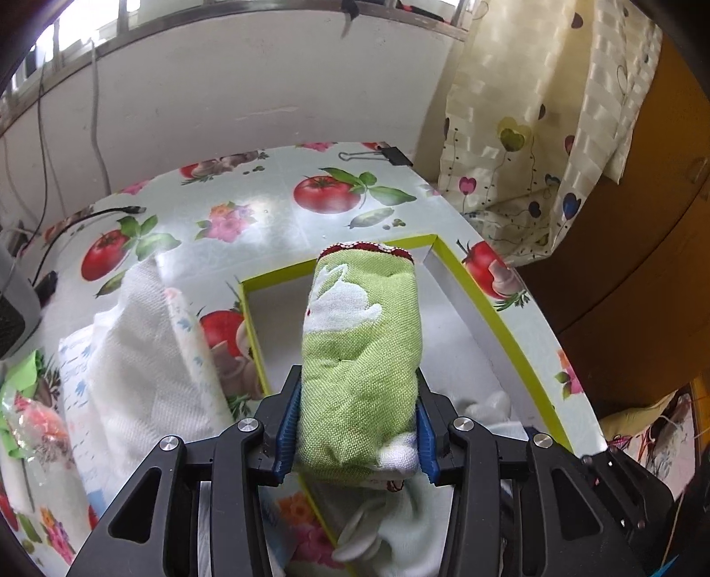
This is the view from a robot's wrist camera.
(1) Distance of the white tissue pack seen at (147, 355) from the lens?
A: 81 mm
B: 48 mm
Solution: A: 81 mm
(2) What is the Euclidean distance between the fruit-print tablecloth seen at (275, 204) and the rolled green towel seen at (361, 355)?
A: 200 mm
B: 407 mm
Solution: A: 200 mm
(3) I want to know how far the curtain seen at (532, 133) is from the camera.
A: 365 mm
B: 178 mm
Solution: A: 365 mm
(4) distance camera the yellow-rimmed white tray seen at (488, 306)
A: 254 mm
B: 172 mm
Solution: B: 172 mm
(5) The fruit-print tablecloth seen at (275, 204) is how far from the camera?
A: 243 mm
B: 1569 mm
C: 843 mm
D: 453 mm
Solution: A: 243 mm
